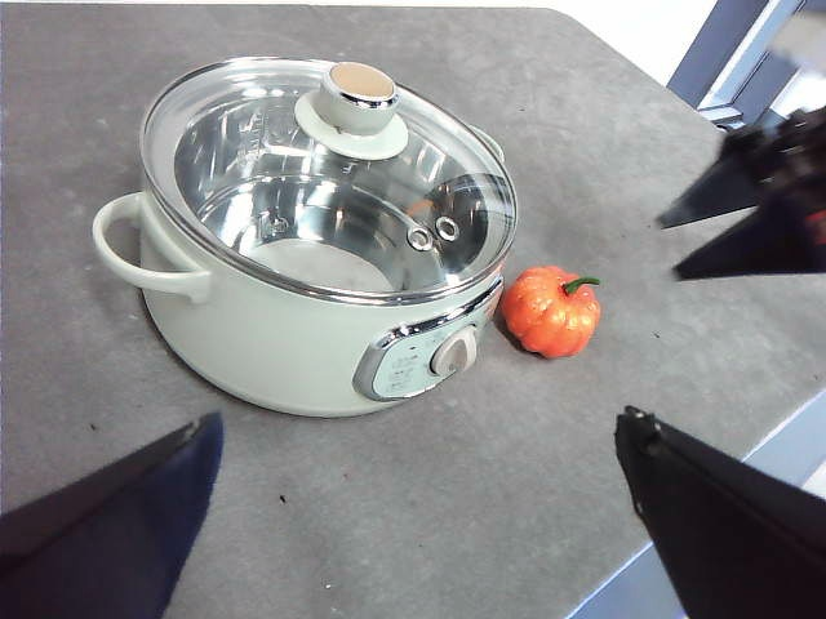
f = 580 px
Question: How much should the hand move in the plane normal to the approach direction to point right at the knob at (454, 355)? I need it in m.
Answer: Right: 0.020m / down: 0.082m

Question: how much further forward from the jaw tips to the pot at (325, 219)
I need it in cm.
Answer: 38.1cm

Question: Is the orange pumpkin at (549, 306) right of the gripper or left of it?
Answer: Right

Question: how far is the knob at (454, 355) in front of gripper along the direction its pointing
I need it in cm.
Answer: 21.7cm

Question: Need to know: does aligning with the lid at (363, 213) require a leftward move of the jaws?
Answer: Yep

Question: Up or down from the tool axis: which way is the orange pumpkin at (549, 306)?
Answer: Down

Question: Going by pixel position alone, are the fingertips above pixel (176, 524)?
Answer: Yep

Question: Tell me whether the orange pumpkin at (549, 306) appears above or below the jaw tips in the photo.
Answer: Above

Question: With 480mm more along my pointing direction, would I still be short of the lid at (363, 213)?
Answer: Nope

